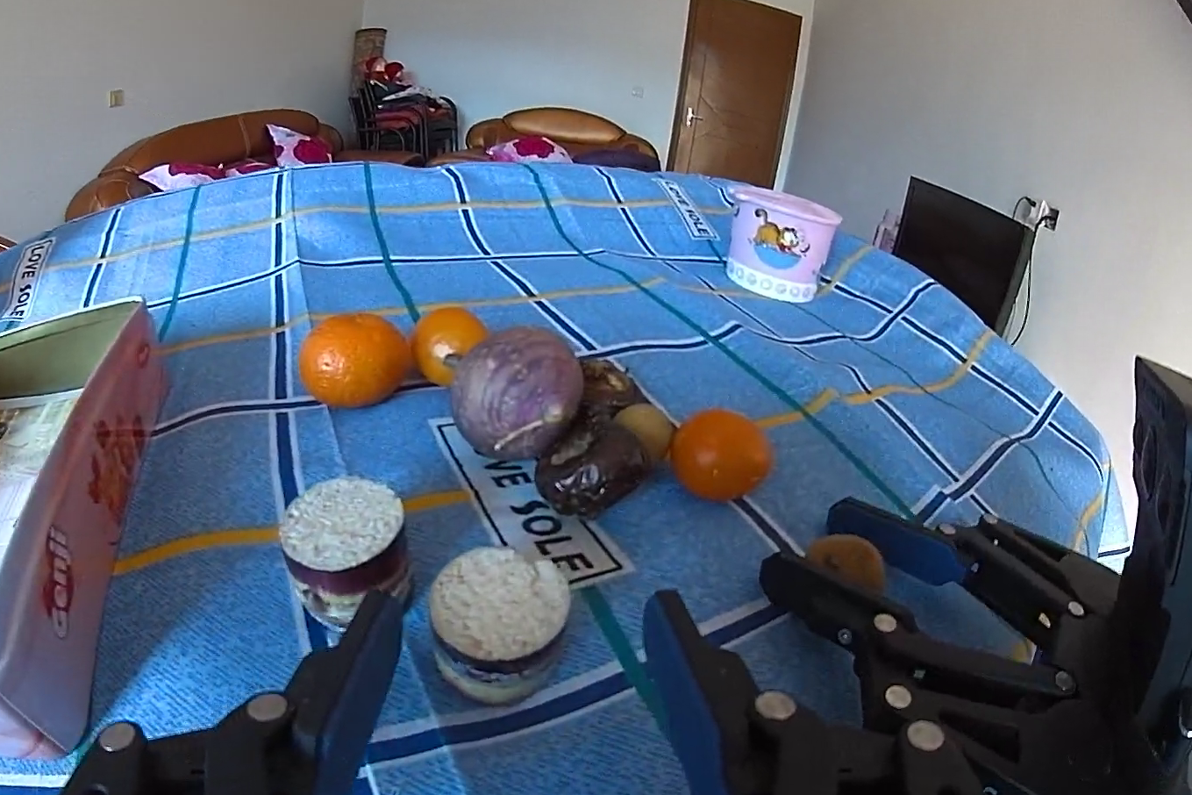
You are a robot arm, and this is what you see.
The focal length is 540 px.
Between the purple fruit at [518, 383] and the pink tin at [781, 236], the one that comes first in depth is the purple fruit.
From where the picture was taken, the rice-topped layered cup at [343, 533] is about 13 cm away.
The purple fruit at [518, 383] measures 5 cm across.
